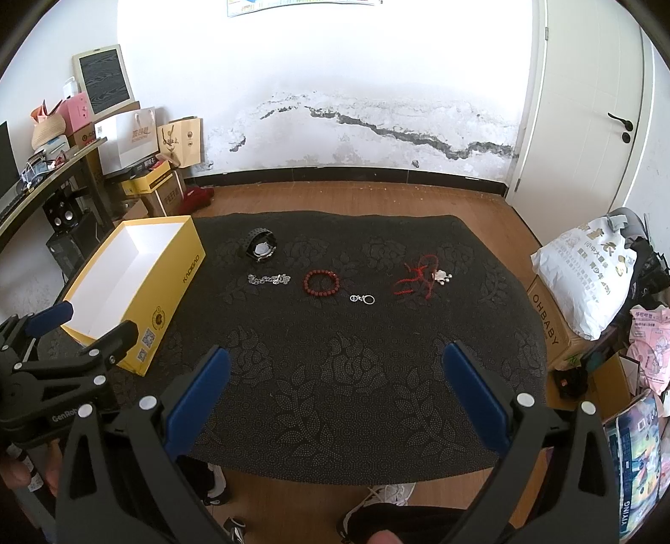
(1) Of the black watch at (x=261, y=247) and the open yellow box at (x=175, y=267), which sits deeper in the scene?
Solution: black watch
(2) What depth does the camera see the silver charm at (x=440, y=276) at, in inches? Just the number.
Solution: 18.8
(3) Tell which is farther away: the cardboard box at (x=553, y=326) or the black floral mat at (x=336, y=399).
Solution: cardboard box
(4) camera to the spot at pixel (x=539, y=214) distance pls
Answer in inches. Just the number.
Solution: 49.1
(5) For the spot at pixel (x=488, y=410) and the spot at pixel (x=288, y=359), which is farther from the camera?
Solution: spot at pixel (x=288, y=359)
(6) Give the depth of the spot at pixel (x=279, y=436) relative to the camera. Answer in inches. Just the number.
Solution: 11.1
